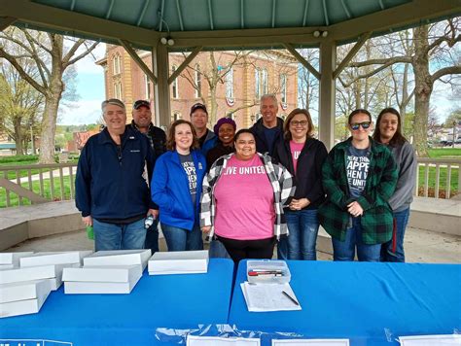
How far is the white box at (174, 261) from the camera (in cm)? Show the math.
Endpoints: (147, 264), (209, 261)
Actual size ≈ 30.3 cm
Size in the image = √((209 - 147)² + (264 - 261)²) = 62 px
Focal length ≈ 330 px
Depth = focal length · actual size / size in the image = 330 · 30.3 / 62 = 161.3 cm
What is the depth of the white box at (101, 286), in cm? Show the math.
Endpoints: (64, 288), (134, 286)
Actual size ≈ 30.5 cm
Size in the image = √((134 - 64)² + (288 - 286)²) = 70 px
Depth = focal length · actual size / size in the image = 330 · 30.5 / 70 = 143.8 cm
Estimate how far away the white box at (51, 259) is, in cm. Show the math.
Endpoints: (19, 259), (83, 258)
Actual size ≈ 30.9 cm
Size in the image = √((83 - 19)² + (259 - 258)²) = 64 px
Depth = focal length · actual size / size in the image = 330 · 30.9 / 64 = 159.3 cm
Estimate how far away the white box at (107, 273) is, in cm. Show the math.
Endpoints: (62, 275), (142, 273)
Actual size ≈ 34.6 cm
Size in the image = √((142 - 62)² + (275 - 273)²) = 80 px
Depth = focal length · actual size / size in the image = 330 · 34.6 / 80 = 142.7 cm
